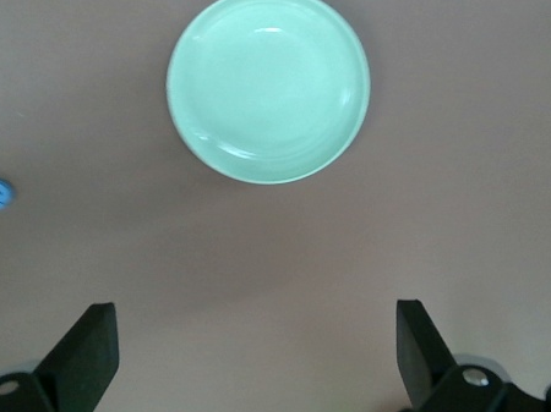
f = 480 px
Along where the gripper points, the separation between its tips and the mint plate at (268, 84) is 336 millimetres.
